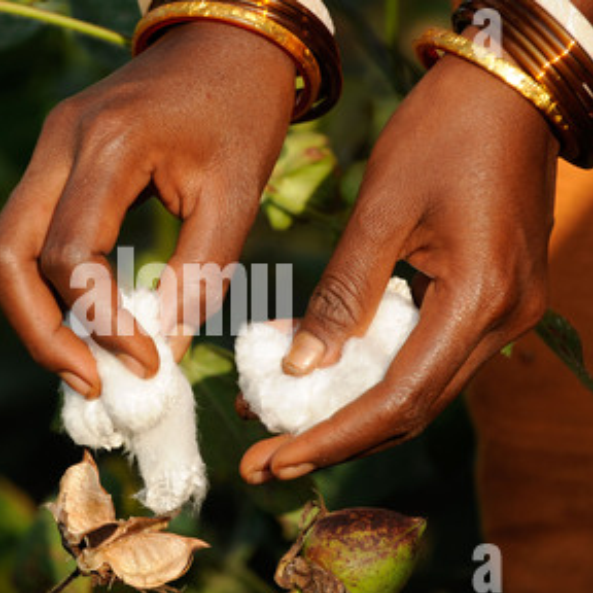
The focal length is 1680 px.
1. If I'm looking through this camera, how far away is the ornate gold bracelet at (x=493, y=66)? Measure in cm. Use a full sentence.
The distance from the camera to the ornate gold bracelet at (x=493, y=66) is 53.7 cm.
